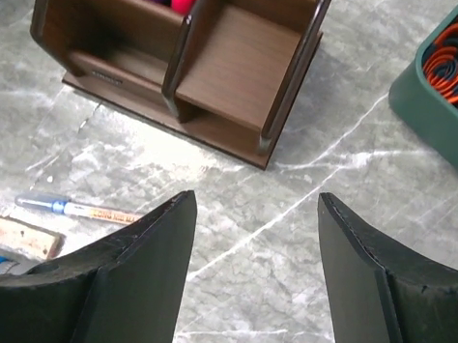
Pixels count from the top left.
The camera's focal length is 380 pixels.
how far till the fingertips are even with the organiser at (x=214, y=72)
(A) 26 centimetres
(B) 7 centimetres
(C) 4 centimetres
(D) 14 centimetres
(D)
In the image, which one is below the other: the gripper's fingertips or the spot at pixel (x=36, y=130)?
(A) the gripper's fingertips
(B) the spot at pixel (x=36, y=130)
(A)
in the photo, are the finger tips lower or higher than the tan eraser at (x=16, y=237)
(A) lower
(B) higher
(B)
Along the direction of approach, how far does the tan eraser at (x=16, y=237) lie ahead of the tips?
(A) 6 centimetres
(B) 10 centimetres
(A)
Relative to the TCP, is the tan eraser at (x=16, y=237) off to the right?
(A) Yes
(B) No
(B)
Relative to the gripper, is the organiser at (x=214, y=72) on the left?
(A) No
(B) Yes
(B)
